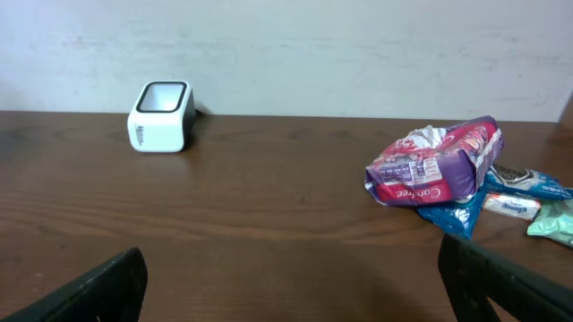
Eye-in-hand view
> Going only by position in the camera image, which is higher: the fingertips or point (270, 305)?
The fingertips.
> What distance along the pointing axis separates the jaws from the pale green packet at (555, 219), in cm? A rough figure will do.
19 centimeters.
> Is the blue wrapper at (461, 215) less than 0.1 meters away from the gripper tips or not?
No.
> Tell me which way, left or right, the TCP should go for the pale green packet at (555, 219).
Right.
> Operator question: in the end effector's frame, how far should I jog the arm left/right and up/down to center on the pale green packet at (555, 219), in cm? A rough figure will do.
Right: 29 centimeters, down: 12 centimeters.
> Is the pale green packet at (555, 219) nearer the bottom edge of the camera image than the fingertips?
No.
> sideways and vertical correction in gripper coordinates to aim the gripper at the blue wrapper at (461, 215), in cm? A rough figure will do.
Right: 20 centimeters, down: 12 centimeters.
